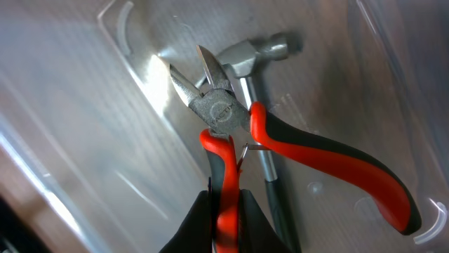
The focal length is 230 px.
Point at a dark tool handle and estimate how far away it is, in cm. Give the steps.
Position in the image: (281, 213)
Edge pixels: (273, 219), (291, 214)
Size in pixels = √((291 − 273)² + (219 − 214)²) = 19 px
Physical size ≈ 1.6 cm
Depth = focal length × physical size / size in pixels = 230 × 1.6 / 19 = 19.4 cm
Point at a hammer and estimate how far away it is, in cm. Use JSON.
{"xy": [243, 56], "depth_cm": 15.5}
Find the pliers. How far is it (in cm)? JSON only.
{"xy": [323, 154], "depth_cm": 8.3}
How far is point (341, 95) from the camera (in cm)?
15.6
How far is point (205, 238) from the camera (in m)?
0.064
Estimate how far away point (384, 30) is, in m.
0.139
